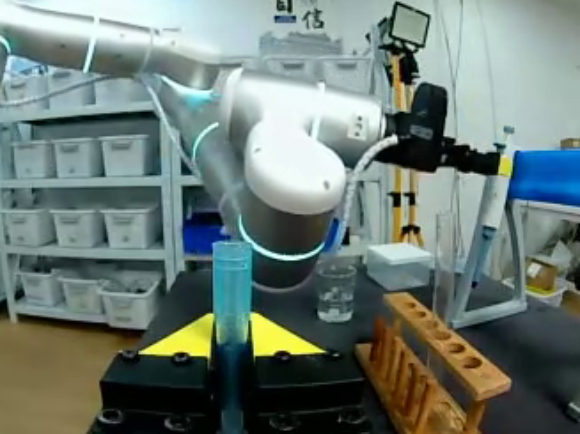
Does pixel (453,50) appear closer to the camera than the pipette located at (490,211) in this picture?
No
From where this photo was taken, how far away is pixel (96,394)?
Approx. 140.2 centimeters
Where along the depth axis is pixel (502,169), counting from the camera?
Approx. 44.3 centimeters
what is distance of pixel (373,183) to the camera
Approx. 252.9 centimeters
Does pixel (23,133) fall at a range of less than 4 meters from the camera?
Yes
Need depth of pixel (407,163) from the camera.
Approx. 44.6 centimeters
